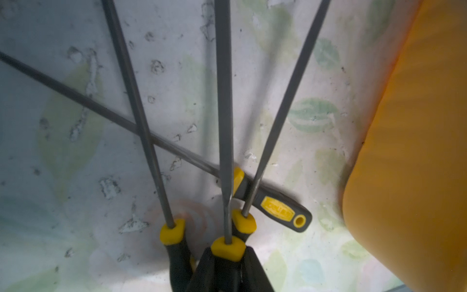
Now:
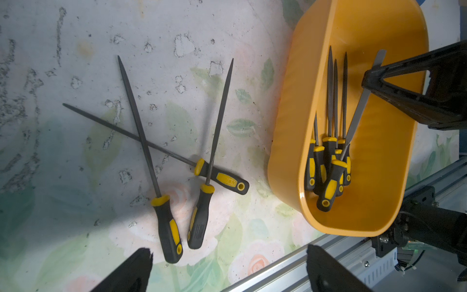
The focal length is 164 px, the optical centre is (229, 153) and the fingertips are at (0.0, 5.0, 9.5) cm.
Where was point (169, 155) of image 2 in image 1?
[183, 159]
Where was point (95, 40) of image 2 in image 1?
out of view
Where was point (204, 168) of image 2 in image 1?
[244, 188]
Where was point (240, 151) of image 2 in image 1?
[303, 157]
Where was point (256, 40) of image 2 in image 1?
out of view
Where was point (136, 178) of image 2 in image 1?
[127, 192]
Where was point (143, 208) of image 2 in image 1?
[139, 237]
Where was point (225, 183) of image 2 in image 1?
[274, 214]
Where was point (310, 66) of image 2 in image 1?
out of view
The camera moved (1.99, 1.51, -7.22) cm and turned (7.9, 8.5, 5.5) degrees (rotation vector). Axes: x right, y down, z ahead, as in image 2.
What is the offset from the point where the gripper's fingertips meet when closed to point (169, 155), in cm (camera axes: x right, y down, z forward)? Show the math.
In image 1: (183, 159)
Lens distortion: small
Without the rotation = (183, 159) rotated by (-7.9, -8.5, -5.5) degrees = (156, 189)
Shift in y = 189 − 155 = 34 px
Pixels from centre = 189 − 153 = 36 px
Depth = (focal length × move down − pixels from centre × move ahead) ÷ shift = (164 × 1.51 − 36 × (-7.22)) ÷ 34 = (247.64 − (-259.92)) ÷ 34 = 507.56 ÷ 34 = 14.9 cm
Right of the camera = (x − centre x) × depth ÷ focal length = (169 − 229) × 14.9 ÷ 164 = -5.5 cm
Down from the camera = (y − centre y) × depth ÷ focal length = (155 − 153) × 14.9 ÷ 164 = 0.2 cm
From the fingertips = (right, down, depth) − fingertips = (-5.5, 0.2, 14.9) − (0.0, 5.0, 9.5) = (-5.5, -4.8, 5.4) cm
Between the fingers? no
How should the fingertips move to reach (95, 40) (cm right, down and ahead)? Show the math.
In image 1: out of view, so can't triangulate
Depth by eye ≈ 13.1 cm
Right of the camera ≈ -10.7 cm
Down from the camera ≈ -8.5 cm
From the fingertips = (right, down, depth) − fingertips = (-10.7, -8.5, 13.1) − (0.0, 5.0, 9.5) = (-10.7, -13.5, 3.6) cm
Between the fingers? no
